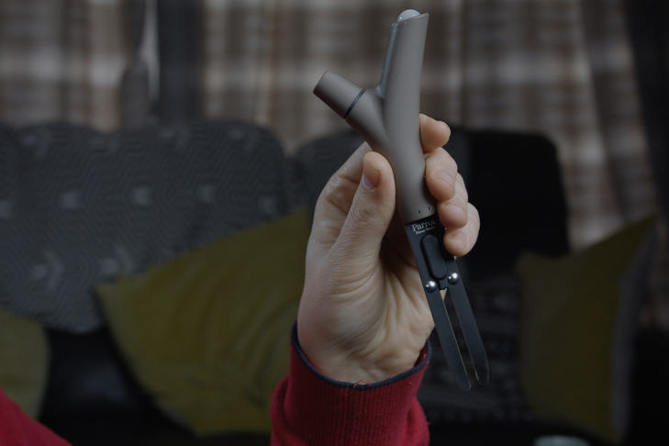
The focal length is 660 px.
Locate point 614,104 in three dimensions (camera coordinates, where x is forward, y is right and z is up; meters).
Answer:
(1.73, 0.73, 0.31)

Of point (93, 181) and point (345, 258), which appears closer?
point (345, 258)

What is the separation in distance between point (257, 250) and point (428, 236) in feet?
3.25

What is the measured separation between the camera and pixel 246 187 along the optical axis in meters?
1.35

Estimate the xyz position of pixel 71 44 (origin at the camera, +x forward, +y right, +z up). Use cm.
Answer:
(180, -72, 49)

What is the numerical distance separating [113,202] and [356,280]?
0.99 m

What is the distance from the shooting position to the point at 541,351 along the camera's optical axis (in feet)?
3.90

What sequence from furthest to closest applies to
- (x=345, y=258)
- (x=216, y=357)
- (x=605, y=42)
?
1. (x=605, y=42)
2. (x=216, y=357)
3. (x=345, y=258)

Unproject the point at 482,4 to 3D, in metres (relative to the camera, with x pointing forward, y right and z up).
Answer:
(1.74, 0.39, 0.57)

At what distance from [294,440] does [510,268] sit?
937mm

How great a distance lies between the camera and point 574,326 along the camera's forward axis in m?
1.15

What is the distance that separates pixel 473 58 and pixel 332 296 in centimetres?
146

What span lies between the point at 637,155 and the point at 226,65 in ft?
3.72

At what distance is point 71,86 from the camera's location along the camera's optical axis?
1.81m

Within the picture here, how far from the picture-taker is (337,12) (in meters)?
1.82

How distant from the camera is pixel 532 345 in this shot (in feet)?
3.97

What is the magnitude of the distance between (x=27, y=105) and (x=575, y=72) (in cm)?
147

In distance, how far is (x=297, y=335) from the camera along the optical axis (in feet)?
1.57

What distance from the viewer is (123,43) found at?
1.87 m

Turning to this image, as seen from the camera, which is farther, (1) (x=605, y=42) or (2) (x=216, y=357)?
(1) (x=605, y=42)

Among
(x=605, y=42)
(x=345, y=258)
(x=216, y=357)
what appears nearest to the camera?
(x=345, y=258)

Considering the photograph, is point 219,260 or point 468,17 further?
point 468,17

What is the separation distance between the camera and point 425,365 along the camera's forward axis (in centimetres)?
47
